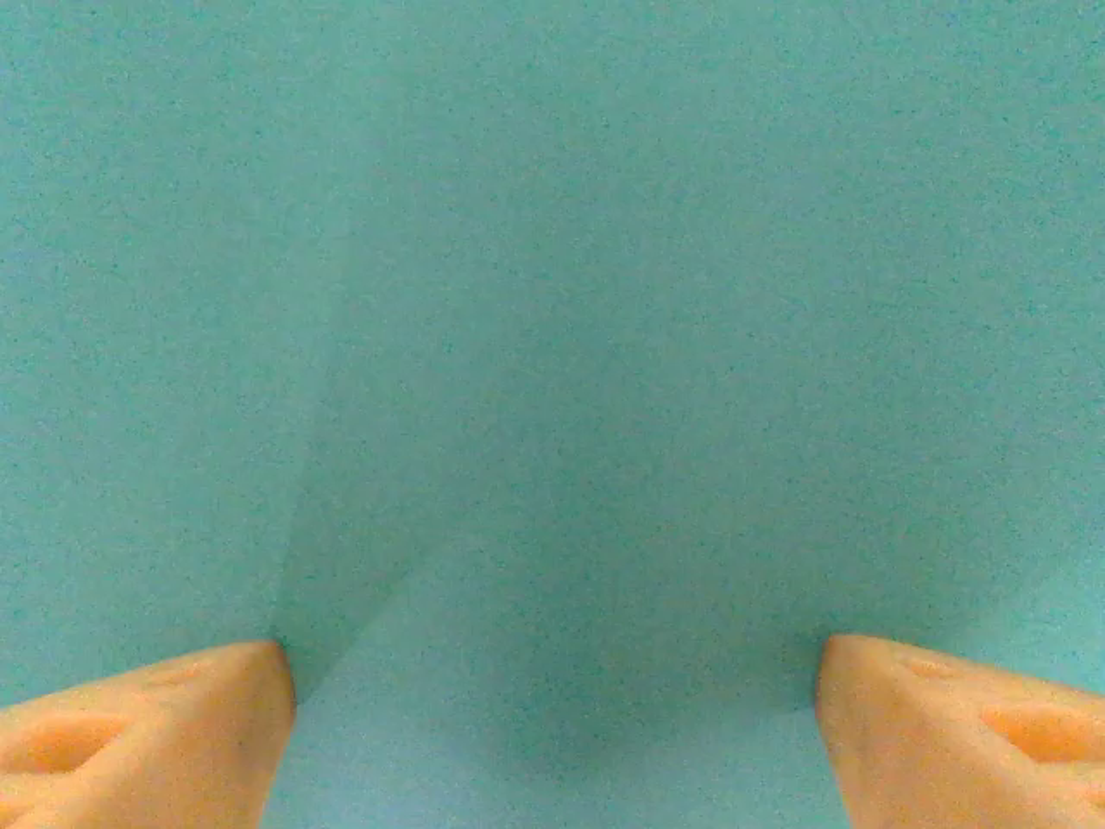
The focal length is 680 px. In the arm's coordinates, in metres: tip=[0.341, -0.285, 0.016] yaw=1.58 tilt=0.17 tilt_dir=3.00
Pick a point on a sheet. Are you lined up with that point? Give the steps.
Sheet: at (553, 311)
Where the gripper would land: (548, 673)
Error right in the image: about 0.000 m
Error up in the image: about 0.050 m
Image right, in the arm's axes = (cos(yaw), sin(yaw)) = (cos(1.58), sin(1.58)) = (-0.009, 1.000)
Image up, in the arm's axes = (-sin(yaw), cos(yaw)) = (-1.000, -0.009)
Move = error right * image right + error up * image up = 0.000 * (-0.009, 1.000) + 0.050 * (-1.000, -0.009) = (-0.050, 0.000) m
New position = tip + move = (0.341, -0.285) + (-0.050, 0.000) = (0.291, -0.285) m
Length of the move = sqrt((-0.050)^2 + 0.000^2) = 0.050 m
Lined up (within 0.02 m)? 0.050 >= 0.02, so no
